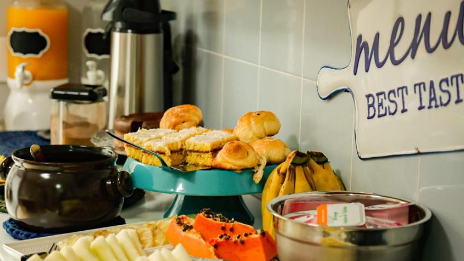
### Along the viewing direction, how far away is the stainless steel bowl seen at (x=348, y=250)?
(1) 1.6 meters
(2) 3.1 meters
(1)

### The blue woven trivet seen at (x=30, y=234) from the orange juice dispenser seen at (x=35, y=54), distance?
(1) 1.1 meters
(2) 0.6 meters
(1)

